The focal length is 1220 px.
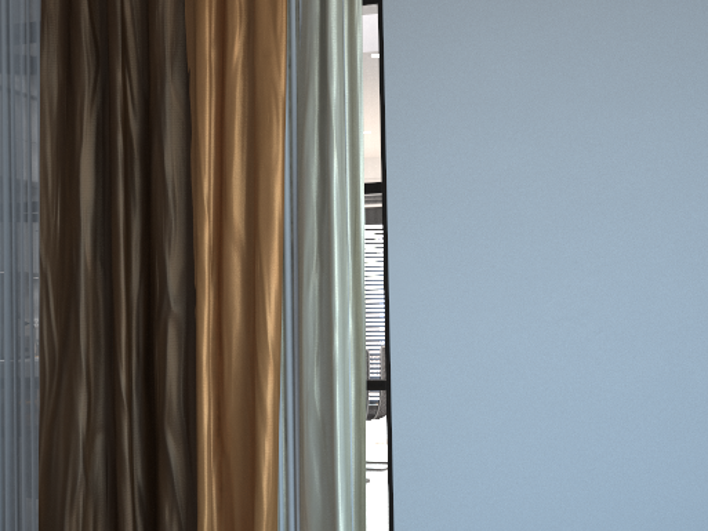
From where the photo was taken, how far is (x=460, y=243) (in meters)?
2.91

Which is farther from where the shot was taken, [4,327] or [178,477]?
[4,327]

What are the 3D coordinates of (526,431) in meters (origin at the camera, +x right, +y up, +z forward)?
(0.40, -0.38, 2.85)

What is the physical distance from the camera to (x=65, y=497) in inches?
117

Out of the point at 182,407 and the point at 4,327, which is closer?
the point at 182,407

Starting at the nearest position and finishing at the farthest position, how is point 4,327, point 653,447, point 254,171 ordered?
point 653,447 → point 254,171 → point 4,327

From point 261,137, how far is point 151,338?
571 millimetres

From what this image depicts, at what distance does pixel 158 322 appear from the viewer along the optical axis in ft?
9.83

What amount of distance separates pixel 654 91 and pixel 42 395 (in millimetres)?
1622

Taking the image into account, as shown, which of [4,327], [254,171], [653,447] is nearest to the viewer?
[653,447]

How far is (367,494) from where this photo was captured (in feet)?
10.4

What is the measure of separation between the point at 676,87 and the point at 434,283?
70 cm

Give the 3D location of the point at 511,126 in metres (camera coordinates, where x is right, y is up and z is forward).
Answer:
(0.37, 0.33, 2.88)

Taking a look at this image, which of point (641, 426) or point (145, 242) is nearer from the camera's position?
point (641, 426)

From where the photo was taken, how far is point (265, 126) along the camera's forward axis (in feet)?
9.64

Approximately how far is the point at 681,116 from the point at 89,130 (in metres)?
1.42

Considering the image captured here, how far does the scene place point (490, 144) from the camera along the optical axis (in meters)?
2.90

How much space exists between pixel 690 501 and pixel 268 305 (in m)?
1.05

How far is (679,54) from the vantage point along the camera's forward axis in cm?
278

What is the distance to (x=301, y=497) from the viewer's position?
2.93 meters

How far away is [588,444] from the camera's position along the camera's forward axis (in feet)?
9.22

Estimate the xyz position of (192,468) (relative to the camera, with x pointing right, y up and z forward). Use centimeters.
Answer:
(-40, -50, 299)

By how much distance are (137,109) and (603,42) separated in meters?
1.15
